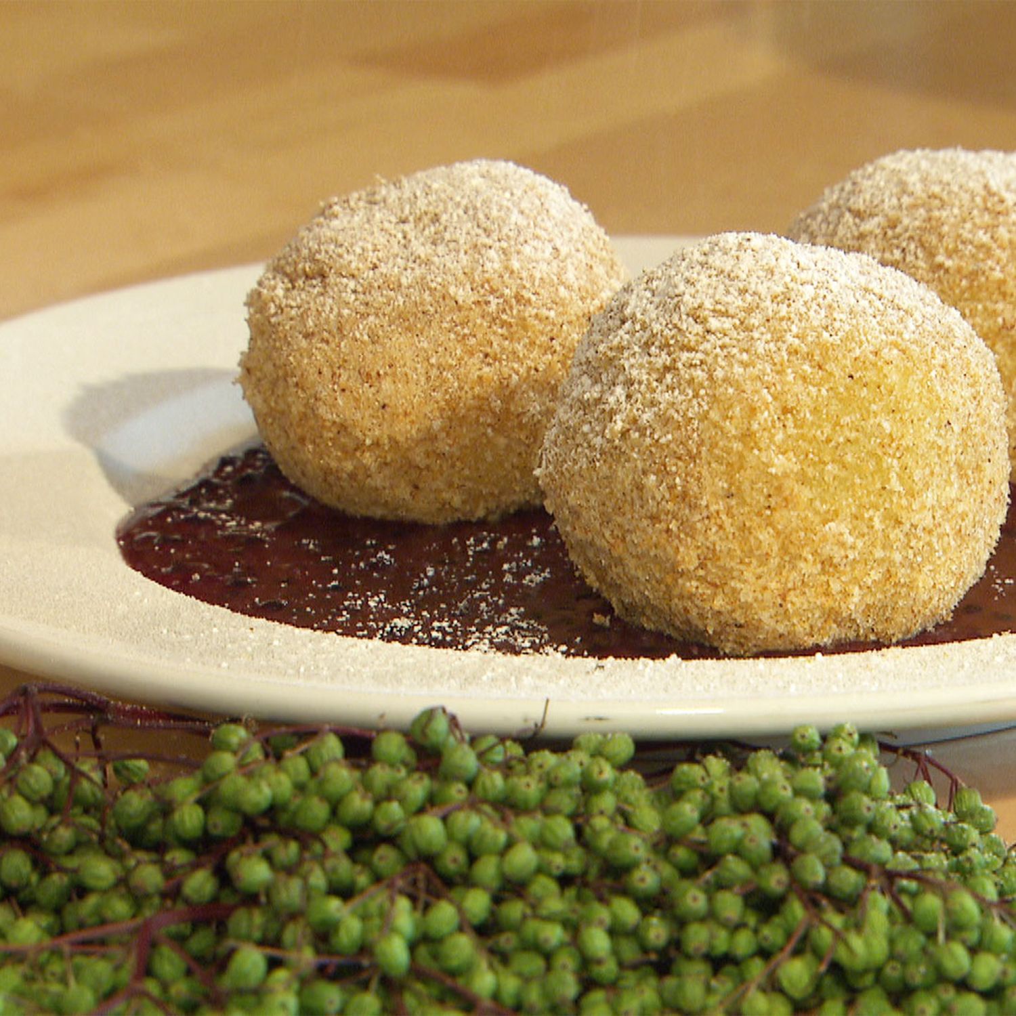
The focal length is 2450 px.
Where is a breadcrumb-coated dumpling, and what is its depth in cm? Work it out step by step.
Position in the image: (778, 449)
Endpoints: (546, 433), (1006, 465)
Span in pixels = √((1006 - 546)² + (465 - 433)²) = 461 px
True span ≈ 6.4 cm
Distance from the camera = focal length · true span / span in pixels = 2450 · 6.4 / 461 = 34.0 cm
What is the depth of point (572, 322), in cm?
39.2
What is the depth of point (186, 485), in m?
0.422
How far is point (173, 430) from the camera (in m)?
0.445
